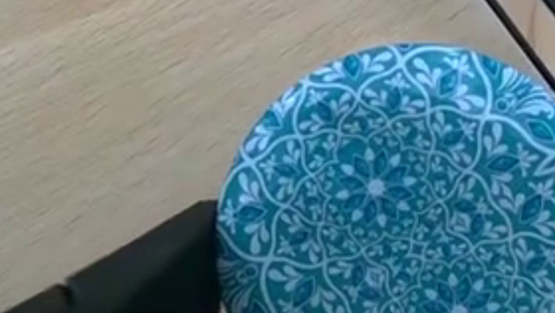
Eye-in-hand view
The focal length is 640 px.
Operator: What's the range from the camera to the surface at (193,167)?
A: 4 inches
B: 9 inches
C: 13 inches
D: 6 inches
Robot: D
Operator: Which is further into the scene, the surface at (16,224) or the surface at (413,292)?
A: the surface at (413,292)
B: the surface at (16,224)
Robot: B
Operator: What's the z-distance of the surface at (22,292) from the camera?
A: 5 inches
B: 3 inches
C: 1 inch
Robot: A
